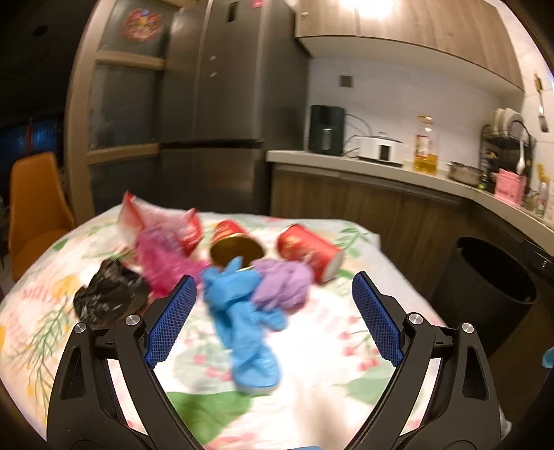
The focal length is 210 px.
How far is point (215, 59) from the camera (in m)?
0.782
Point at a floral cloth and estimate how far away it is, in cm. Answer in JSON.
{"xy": [328, 345], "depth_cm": 18.7}
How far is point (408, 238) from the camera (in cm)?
80.6
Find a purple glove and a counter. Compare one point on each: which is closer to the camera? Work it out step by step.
Purple glove: at (284, 284), depth ~ 22.4 cm
Counter: at (379, 168), depth ~ 77.4 cm
Compare the depths: 22.4 < 77.4
Closer to the camera: purple glove
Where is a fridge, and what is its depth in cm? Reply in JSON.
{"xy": [215, 104], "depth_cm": 86.4}
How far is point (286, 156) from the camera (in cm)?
93.3
